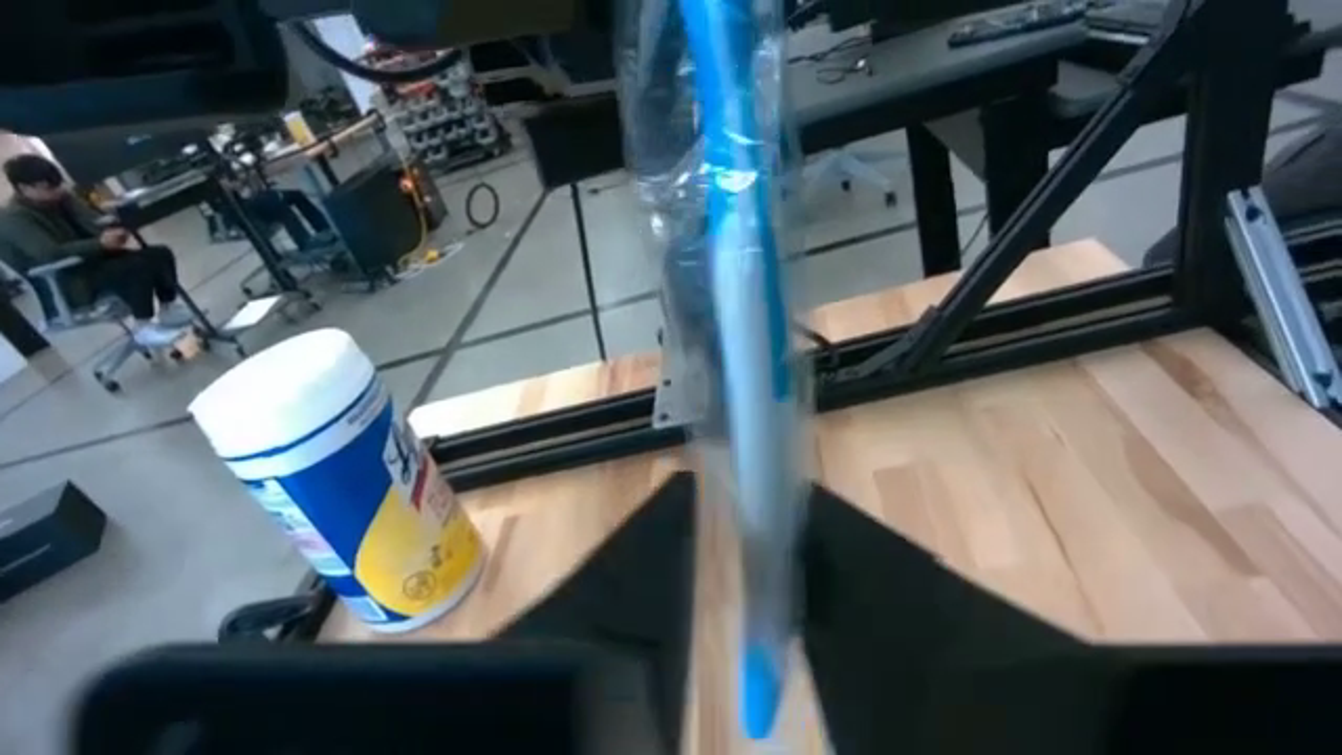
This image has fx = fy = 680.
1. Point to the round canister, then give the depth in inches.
(x=347, y=481), 18 in
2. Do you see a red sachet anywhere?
No.
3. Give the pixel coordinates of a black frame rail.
(x=1007, y=315)
